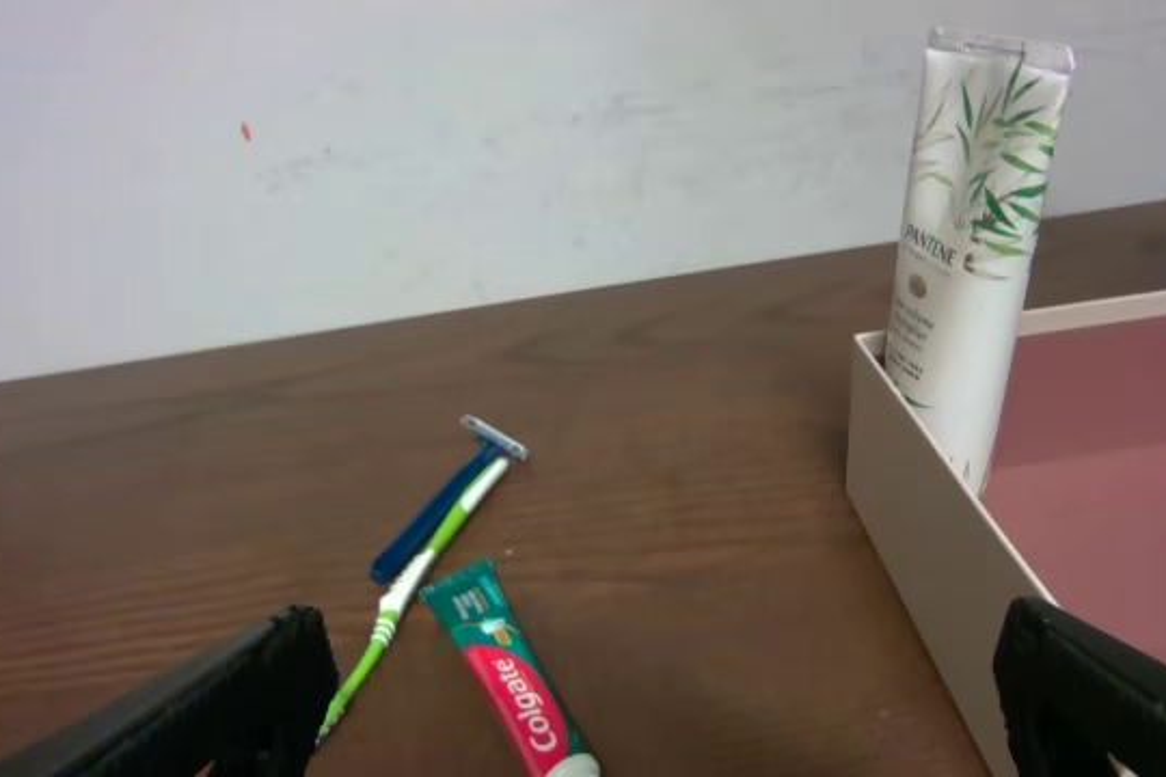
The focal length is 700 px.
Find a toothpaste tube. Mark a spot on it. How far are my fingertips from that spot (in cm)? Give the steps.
Where the fingertips would meet: at (639, 638), depth ≈ 9.5 cm
Toothpaste tube: at (465, 601), depth ≈ 31.3 cm
Ahead = object depth - fingertip depth = 31.3 - 9.5 = 21.8 cm
Right of the fingertips ≈ -8.0 cm
Down from the fingertips ≈ 6.1 cm
Distance = sqrt(ahead^2 + right^2 + down^2) = sqrt(21.8^2 + (-8.0)^2 + 6.1^2) = 24.0 cm
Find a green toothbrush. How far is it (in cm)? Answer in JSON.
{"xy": [398, 594], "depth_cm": 32.2}
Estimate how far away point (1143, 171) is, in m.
0.641
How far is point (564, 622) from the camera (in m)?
0.313
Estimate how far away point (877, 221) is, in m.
0.629
